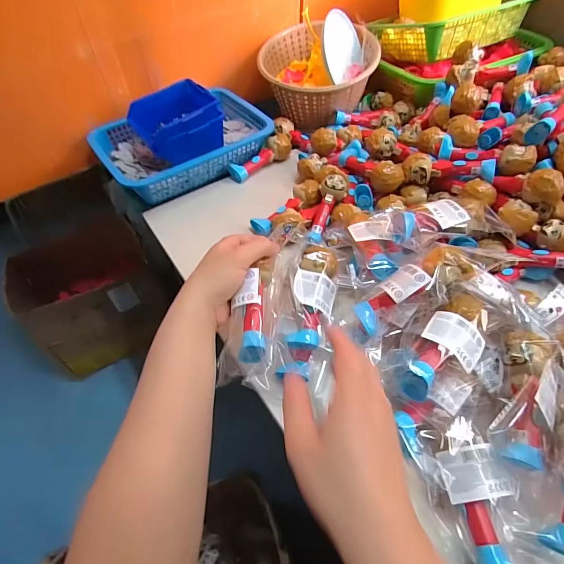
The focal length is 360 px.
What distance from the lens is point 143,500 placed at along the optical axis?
25.5 centimetres

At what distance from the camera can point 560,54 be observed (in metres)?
0.69

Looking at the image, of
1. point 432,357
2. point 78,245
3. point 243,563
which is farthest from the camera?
point 78,245

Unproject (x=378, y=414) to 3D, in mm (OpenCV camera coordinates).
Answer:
(64, 87, 240)

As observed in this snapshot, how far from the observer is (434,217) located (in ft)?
1.40

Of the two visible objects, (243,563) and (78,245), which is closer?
(243,563)

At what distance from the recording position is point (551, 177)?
0.46 meters

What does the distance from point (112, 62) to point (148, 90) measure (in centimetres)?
7.4

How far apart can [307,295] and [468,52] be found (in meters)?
0.55

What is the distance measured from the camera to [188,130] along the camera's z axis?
58.8 centimetres

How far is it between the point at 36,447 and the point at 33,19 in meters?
1.60

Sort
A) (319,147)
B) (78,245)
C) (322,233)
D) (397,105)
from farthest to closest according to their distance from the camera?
(78,245) > (397,105) > (319,147) > (322,233)

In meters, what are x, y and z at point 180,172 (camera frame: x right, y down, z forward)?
(-0.168, -0.182, 0.605)

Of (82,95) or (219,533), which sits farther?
(219,533)

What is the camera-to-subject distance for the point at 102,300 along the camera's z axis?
3.482 ft

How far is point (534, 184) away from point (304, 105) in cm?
41.9

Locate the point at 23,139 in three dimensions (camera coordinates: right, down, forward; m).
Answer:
(-0.442, -0.244, 0.622)

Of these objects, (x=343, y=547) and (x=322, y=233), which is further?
(x=322, y=233)

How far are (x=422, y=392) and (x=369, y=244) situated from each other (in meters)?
0.20

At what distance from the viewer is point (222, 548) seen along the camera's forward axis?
882 mm

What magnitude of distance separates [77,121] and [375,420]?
2.300 feet

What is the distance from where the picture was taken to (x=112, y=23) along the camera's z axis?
0.59 m

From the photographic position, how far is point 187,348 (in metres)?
0.32
